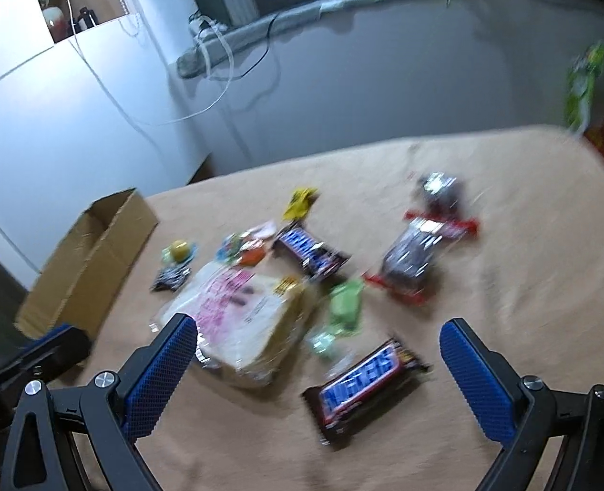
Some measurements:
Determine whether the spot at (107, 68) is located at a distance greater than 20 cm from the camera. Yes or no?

Yes.

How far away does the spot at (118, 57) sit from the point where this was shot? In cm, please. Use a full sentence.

From the viewpoint of this photo, the spot at (118, 57) is 49.6 cm away.

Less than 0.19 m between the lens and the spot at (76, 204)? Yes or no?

No.

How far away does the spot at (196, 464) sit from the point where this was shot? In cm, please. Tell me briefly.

The spot at (196, 464) sits 15.8 cm from the camera.

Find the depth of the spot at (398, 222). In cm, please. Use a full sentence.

The camera is separated from the spot at (398, 222) by 25.4 cm.

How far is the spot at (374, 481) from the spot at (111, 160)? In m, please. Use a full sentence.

The vector from the spot at (374, 481) to the spot at (111, 160) has a length of 0.684 m.

